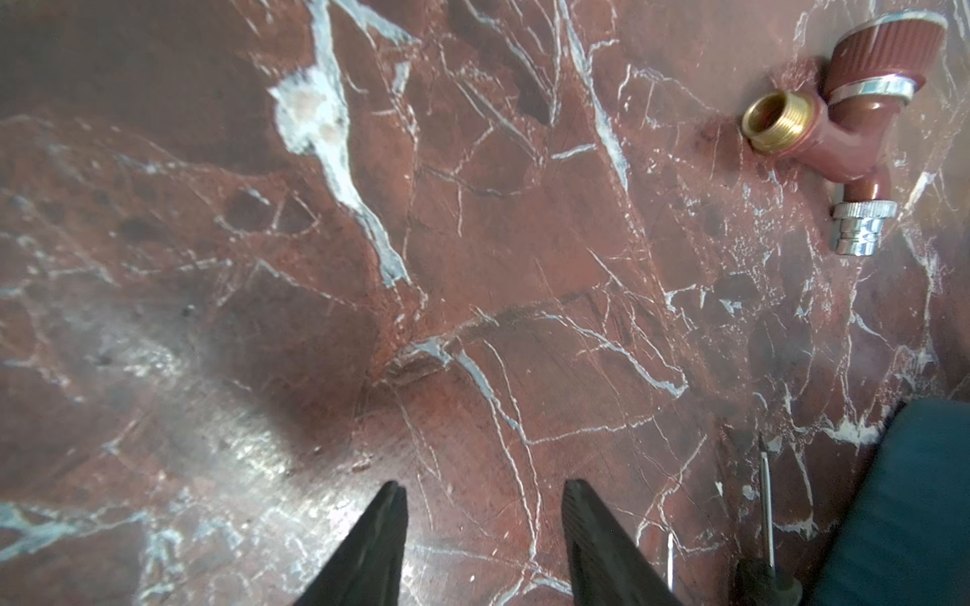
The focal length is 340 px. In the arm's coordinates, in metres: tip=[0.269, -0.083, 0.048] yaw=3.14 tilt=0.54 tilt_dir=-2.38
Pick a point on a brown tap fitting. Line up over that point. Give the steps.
Brown tap fitting: at (884, 57)
Going straight down, the gripper lands at: (445, 433)
Offset right in the image ≈ 0.212 m
Offset up in the image ≈ 0.151 m
Image right, in the arm's axes = (cos(yaw), sin(yaw)) = (cos(3.14), sin(3.14)) = (-1.000, 0.002)
Image up, in the arm's axes = (-sin(yaw), cos(yaw)) = (-0.002, -1.000)
Move = offset right · image right + offset up · image up = 0.212 · (-1.000, 0.002) + 0.151 · (-0.002, -1.000) = (-0.212, -0.151) m
New position = tip + move = (0.269, -0.083) + (-0.212, -0.151) = (0.057, -0.234) m
Length of the move = √((-0.212)² + (-0.151)²) = 0.260 m
Lined up already (within 0.02 m)? 0.260 ≥ 0.02, so no
